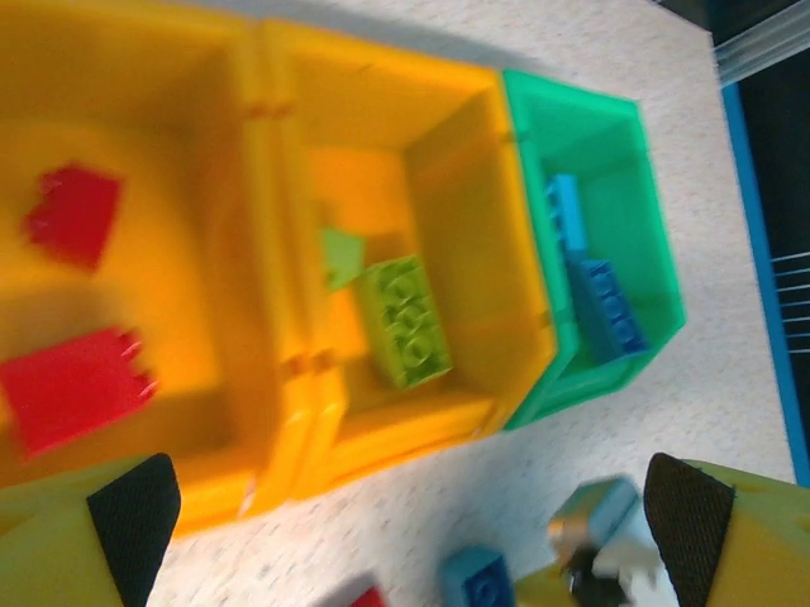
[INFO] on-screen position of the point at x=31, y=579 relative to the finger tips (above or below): below
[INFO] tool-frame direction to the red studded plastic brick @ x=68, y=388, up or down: down
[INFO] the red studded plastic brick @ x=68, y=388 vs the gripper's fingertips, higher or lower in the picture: higher
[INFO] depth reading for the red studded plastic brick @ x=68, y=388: 6.3 inches
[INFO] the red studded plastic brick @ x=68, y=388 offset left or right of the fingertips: left: 4.5 inches
